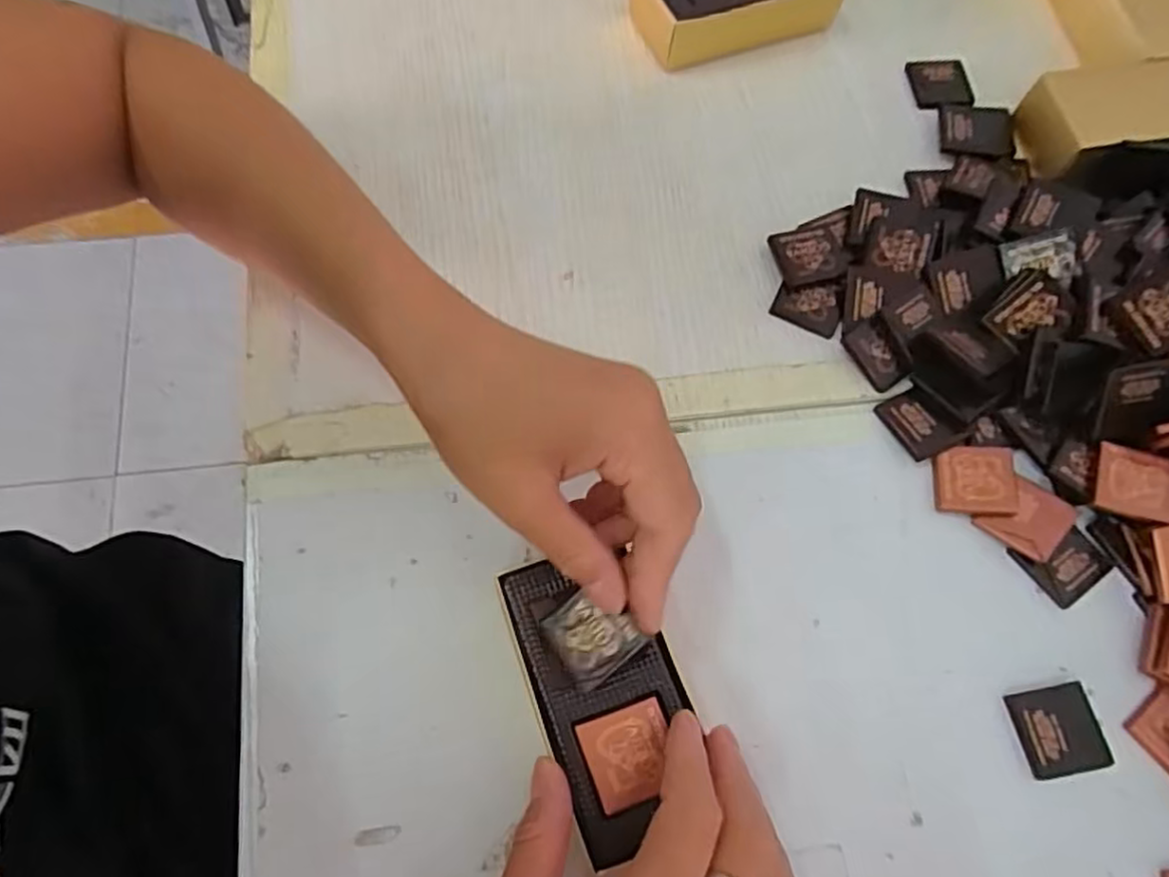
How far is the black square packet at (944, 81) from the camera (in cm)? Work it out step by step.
Edges: (908, 84), (970, 84)
Actual size ≈ 3.7 cm
Size in pixels = 970 - 908 = 62 px
Focal length ≈ 700 px
Depth = focal length · actual size / size in pixels = 700 · 3.7 / 62 = 41.8 cm
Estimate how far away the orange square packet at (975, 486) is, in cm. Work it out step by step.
Edges: (933, 481), (1017, 481)
Actual size ≈ 3.9 cm
Size in pixels = 1017 - 933 = 84 px
Depth = focal length · actual size / size in pixels = 700 · 3.9 / 84 = 32.5 cm
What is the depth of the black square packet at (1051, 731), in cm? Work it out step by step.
Edges: (1042, 686), (1077, 775)
Actual size ≈ 4.0 cm
Size in pixels = √((1077 - 1042)² + (775 - 686)²) = 96 px
Depth = focal length · actual size / size in pixels = 700 · 4.0 / 96 = 29.2 cm
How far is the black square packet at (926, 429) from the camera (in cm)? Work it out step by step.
Edges: (897, 394), (946, 450)
Actual size ≈ 3.5 cm
Size in pixels = √((946 - 897)² + (450 - 394)²) = 74 px
Depth = focal length · actual size / size in pixels = 700 · 3.5 / 74 = 33.1 cm
